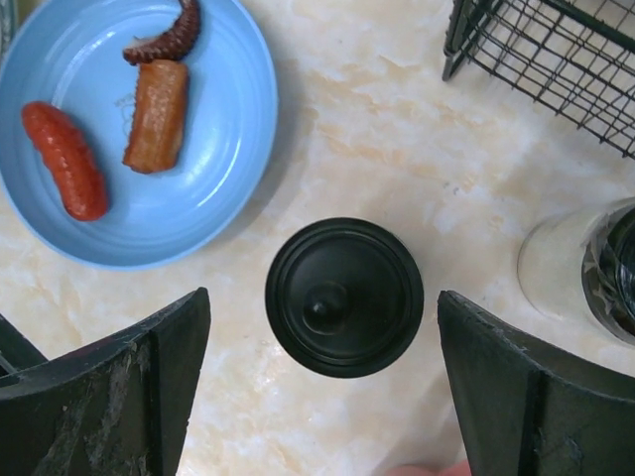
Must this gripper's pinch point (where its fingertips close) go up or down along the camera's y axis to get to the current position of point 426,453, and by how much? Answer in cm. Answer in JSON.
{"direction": "down", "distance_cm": 11.0}

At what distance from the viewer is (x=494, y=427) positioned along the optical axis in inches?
3.83

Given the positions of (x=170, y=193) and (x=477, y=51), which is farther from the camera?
(x=170, y=193)

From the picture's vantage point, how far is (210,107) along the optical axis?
0.289m

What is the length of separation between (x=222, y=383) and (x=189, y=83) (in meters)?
0.199

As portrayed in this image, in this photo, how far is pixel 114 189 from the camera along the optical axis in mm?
300

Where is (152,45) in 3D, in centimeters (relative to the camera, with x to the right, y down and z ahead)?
(-10.6, -12.4, 27.9)

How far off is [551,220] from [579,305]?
77mm

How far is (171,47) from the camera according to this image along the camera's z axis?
280mm

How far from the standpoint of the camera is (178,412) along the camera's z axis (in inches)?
4.69

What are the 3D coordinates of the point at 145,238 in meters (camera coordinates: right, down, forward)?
(-0.115, 0.000, 0.290)

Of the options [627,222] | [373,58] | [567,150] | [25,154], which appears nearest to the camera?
[627,222]

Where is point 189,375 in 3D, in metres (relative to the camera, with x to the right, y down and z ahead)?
(-0.038, 0.041, 0.127)

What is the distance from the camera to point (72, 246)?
0.286 meters

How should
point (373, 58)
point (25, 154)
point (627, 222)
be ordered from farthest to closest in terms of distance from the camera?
point (25, 154) > point (373, 58) > point (627, 222)

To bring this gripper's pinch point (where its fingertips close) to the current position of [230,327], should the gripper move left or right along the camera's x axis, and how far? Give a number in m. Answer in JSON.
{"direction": "left", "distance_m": 0.059}

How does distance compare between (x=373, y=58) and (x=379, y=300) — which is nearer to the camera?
(x=379, y=300)

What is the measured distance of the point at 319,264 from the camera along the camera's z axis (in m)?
0.161

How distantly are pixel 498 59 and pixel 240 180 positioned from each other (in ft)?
0.578

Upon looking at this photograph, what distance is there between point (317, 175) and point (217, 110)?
8.0cm

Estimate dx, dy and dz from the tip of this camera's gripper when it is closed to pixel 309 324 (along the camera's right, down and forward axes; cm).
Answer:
(-0.5, 0.4, -2.4)

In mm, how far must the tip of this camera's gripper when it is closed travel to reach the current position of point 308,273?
16

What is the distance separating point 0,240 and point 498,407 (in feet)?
1.171

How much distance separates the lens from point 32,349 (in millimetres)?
314

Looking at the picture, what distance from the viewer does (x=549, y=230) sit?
0.221 meters

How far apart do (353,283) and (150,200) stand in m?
0.191

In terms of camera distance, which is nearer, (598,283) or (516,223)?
(598,283)
